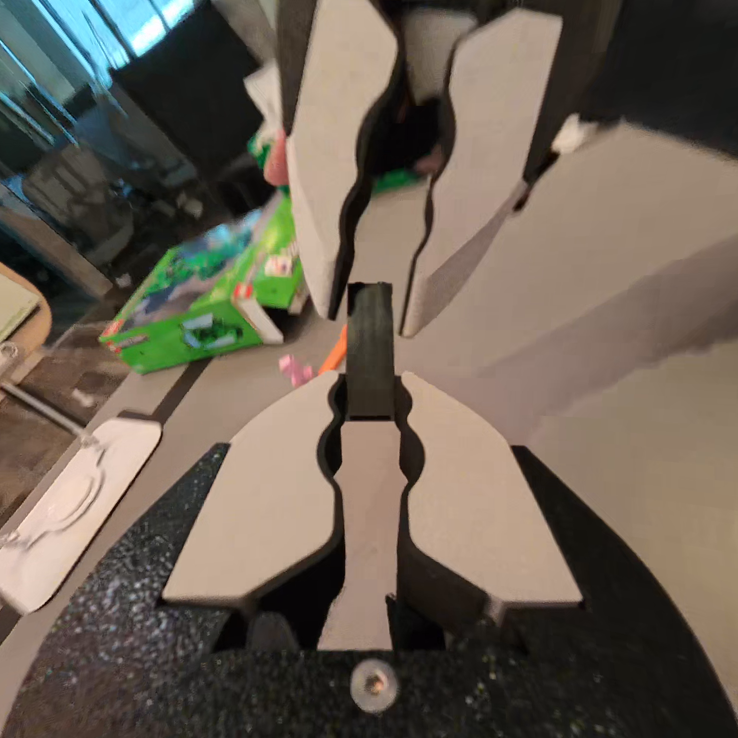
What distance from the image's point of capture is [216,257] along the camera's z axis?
0.584 metres

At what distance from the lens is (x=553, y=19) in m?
0.118

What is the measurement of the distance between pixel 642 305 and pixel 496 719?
1.130ft

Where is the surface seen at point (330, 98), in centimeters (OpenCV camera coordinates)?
(-1.1, -7.9, 12.8)

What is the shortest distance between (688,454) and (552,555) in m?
0.228

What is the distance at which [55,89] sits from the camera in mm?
4744

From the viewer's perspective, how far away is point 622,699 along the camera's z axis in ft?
0.157

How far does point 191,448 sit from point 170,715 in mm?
451

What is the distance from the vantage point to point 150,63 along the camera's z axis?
3.968 feet

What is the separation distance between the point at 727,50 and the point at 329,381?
229 millimetres

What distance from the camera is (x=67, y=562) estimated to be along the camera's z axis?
0.408 meters

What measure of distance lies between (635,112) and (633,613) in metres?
0.244

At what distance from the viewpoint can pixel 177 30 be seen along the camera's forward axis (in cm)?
126.6

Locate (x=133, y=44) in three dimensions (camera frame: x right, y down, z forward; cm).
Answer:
(-251.9, -340.8, 466.0)

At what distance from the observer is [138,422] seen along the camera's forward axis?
0.542 metres

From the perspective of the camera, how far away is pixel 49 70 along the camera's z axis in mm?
4724

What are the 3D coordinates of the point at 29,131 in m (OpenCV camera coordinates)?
(-3.044, -2.085, 3.836)

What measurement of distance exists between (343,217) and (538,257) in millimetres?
328
